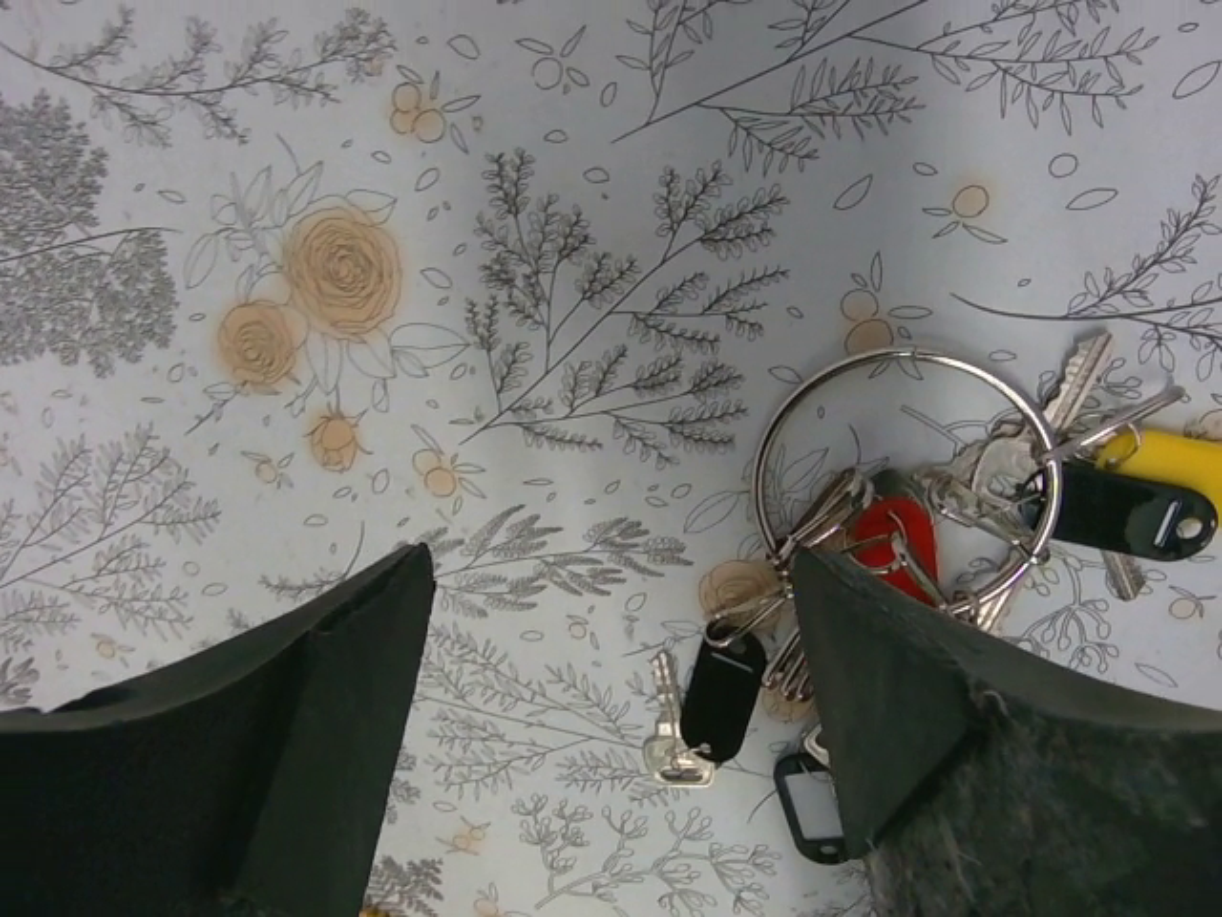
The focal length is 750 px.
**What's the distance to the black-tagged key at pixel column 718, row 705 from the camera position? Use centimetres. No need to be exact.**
About 25 cm from the camera.

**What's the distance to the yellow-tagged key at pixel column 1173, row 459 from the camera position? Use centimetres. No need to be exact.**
About 20 cm from the camera.

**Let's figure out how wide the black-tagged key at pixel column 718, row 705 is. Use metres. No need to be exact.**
It's about 0.02 m across.

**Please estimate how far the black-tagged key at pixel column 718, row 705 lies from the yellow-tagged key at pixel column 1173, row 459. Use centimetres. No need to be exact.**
Close to 15 cm.

